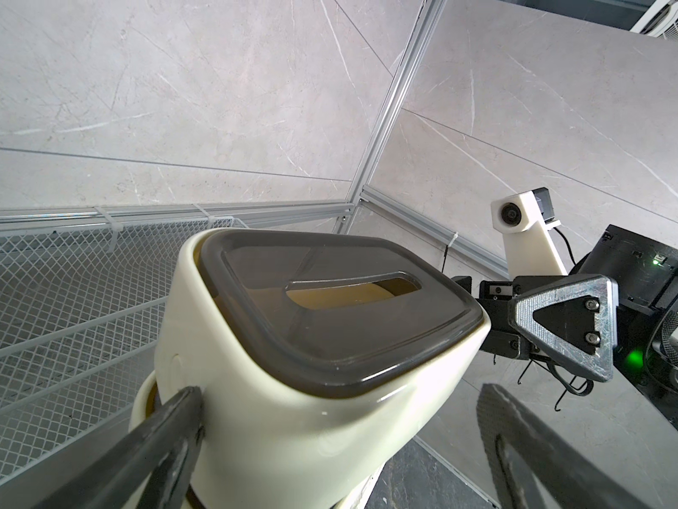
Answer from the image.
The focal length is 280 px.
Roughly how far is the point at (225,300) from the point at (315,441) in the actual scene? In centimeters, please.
Around 5.5cm, point to point.

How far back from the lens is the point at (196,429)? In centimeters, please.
Close to 9.2cm.

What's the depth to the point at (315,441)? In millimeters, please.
I'd say 96mm.

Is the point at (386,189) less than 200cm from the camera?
yes

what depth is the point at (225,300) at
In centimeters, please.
10.7cm from the camera.

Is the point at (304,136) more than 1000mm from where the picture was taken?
no

